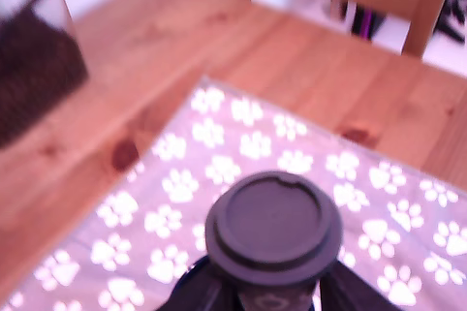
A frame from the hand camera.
**I'm about to grab the dark coffee capsule. How wide is it?
A. 0.054 meters B. 0.030 meters**
B

